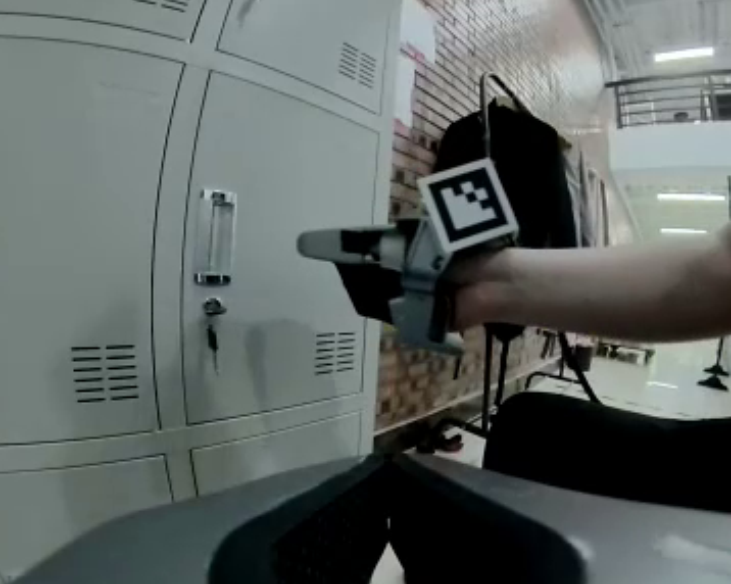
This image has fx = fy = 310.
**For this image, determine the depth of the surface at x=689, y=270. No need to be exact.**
16cm.

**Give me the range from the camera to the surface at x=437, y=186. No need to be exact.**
21cm.

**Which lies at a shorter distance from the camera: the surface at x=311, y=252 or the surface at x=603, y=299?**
The surface at x=603, y=299.

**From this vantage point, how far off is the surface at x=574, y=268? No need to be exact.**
21cm.

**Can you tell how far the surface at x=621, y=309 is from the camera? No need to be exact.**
19cm.

